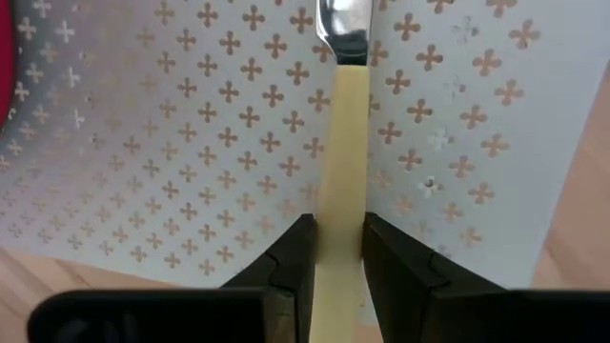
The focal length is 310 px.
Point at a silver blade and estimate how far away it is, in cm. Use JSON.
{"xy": [341, 14], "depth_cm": 9.0}
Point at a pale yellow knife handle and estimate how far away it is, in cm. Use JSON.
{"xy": [341, 195], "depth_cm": 10.0}
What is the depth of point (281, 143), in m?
0.109
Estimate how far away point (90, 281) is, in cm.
33.5
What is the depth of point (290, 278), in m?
0.062
